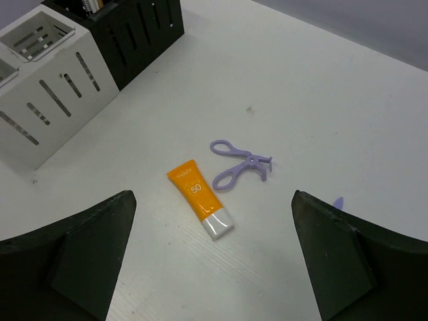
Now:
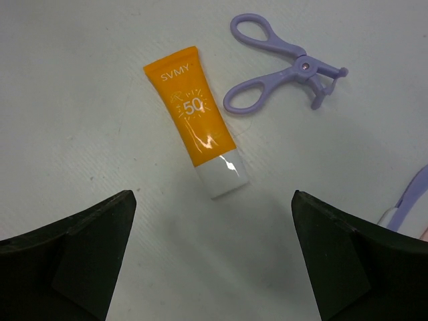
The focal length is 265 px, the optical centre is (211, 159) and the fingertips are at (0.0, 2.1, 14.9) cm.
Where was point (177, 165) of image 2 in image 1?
[190, 225]
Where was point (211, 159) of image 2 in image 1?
[210, 215]
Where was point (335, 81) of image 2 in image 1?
[270, 164]
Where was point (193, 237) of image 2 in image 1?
[206, 267]
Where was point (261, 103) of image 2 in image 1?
[233, 182]
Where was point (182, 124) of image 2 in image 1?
[191, 198]
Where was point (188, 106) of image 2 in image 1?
[193, 189]
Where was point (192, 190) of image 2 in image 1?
[201, 238]
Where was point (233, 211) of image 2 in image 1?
[228, 246]
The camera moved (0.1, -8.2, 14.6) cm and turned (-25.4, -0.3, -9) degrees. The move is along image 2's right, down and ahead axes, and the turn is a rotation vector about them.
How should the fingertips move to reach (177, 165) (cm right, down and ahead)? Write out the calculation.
In image 1: (190, 225)
Lens distortion: small
Corrected for the turn = (190, 225) rotated by (25.4, 0.3, 9) degrees = (191, 102)
Disparity in y = 102 - 165 = -63 px
Pixels from centre = 102 - 159 = -57 px
Depth = (focal length * move down - pixels from centre * move ahead) / disparity = (265 * (-8.2) - (-57) * 14.6) / (-63) = (-2173 - (-832.2)) / (-63) = -1340.8 / (-63) = 21.3 cm
Right of the camera = (x - centre x) * depth / focal length = (177 - 211) * 21.3 / 265 = -2.7 cm
Down from the camera = (y - centre y) * depth / focal length = (165 - 159) * 21.3 / 265 = 0.5 cm
Offset = (right, down, depth) - fingertips = (-2.7, 0.5, 21.3) - (0.0, 2.1, 14.9) = (-2.7, -1.6, 6.4) cm
Would closing now pinch that exact spot? no
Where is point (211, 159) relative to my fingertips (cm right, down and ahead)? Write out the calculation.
In image 1: (210, 215)
Lens distortion: small
Corrected for the turn = (210, 215) rotated by (25.4, 0.3, 9) degrees = (212, 95)
Disparity in y = 95 - 159 = -64 px
Pixels from centre = 95 - 159 = -64 px
Depth = (focal length * move down - pixels from centre * move ahead) / disparity = (265 * (-8.2) - (-64) * 14.6) / (-64) = (-2173 - (-934.4)) / (-64) = -1238.6 / (-64) = 19.4 cm
Right of the camera = (x - centre x) * depth / focal length = (211 - 211) * 19.4 / 265 = 0.0 cm
Down from the camera = (y - centre y) * depth / focal length = (159 - 159) * 19.4 / 265 = 0.0 cm
Offset = (right, down, depth) - fingertips = (0.0, 0.0, 19.4) - (0.0, 2.1, 14.9) = (0.0, -2.1, 4.5) cm
Would closing now pinch that exact spot? no
